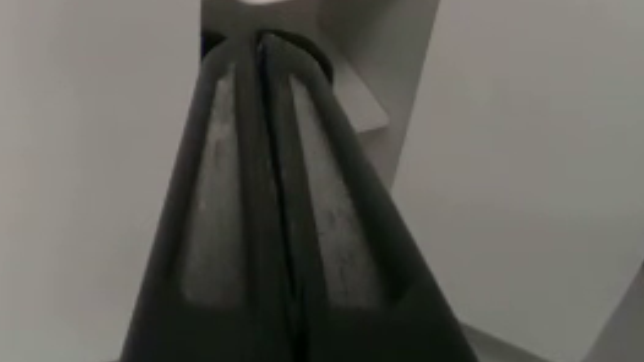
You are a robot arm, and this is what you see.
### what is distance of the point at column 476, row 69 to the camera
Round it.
68 cm.

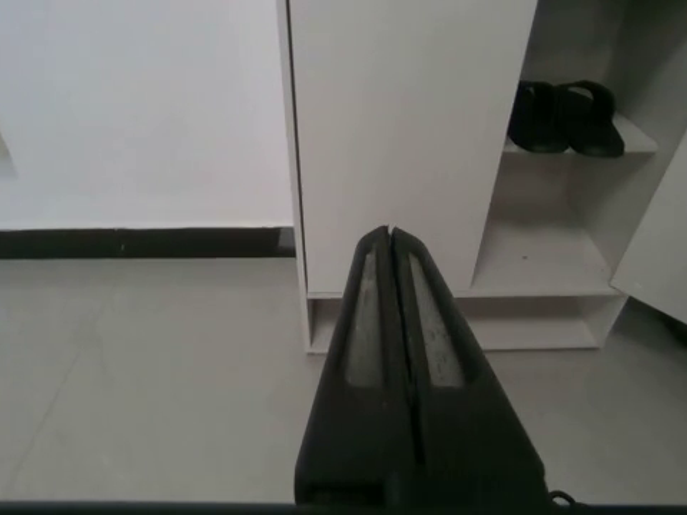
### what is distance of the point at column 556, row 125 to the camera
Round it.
60 cm.

